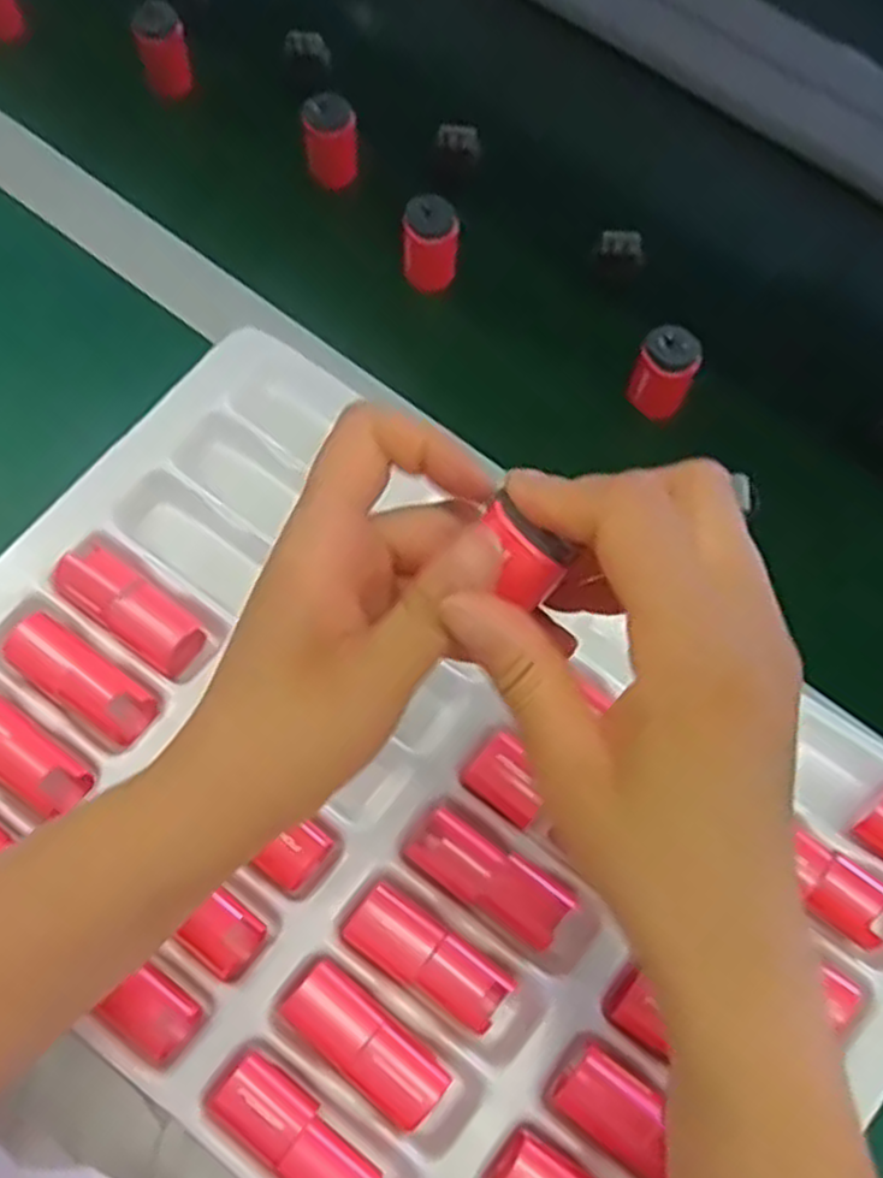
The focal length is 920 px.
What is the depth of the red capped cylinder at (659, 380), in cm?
49.5
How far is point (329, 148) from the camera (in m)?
0.530
